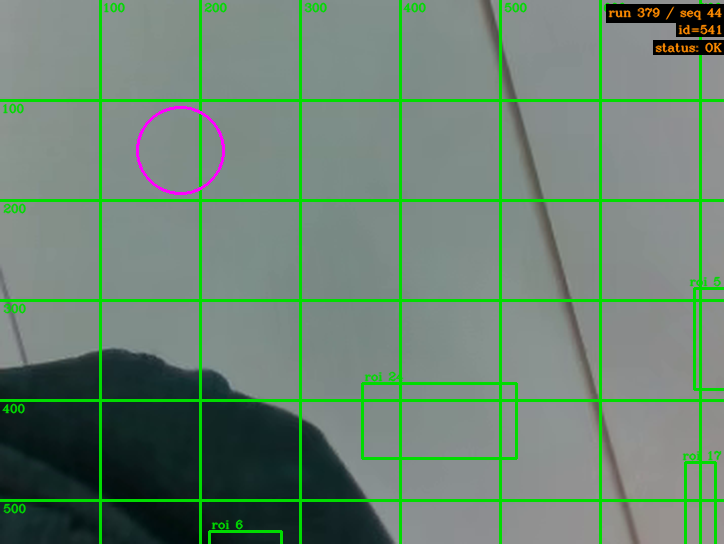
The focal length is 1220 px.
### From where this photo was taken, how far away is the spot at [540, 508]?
Approximately 55.4 cm

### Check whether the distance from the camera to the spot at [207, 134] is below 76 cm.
Yes

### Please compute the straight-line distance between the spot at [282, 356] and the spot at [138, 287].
Approximately 9.8 cm

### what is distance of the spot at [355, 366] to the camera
Approximately 58.6 cm

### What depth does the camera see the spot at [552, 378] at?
Approximately 53.2 cm

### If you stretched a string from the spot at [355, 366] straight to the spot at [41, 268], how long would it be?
Approximately 21.7 cm

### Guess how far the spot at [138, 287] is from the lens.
Approximately 65.4 cm

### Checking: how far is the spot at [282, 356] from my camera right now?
Approximately 60.8 cm

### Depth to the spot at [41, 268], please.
Approximately 69.6 cm

